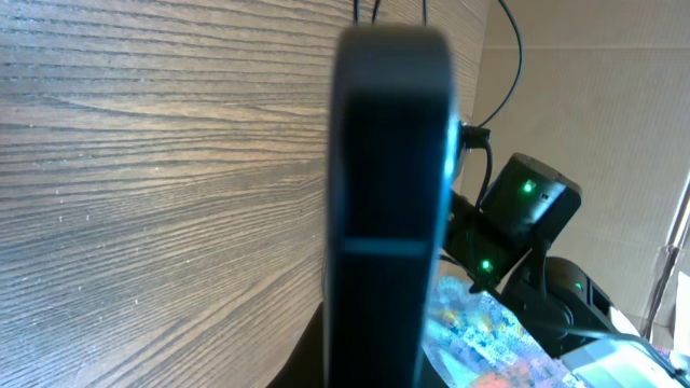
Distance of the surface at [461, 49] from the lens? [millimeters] It's roughly 702 millimeters from the lens.
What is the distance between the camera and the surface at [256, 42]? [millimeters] Its depth is about 277 millimeters.
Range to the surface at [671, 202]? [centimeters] Its depth is about 68.6 centimeters.
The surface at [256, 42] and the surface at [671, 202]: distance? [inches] Looks like 32.9 inches.
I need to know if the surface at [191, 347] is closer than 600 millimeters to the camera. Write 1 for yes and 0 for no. 1
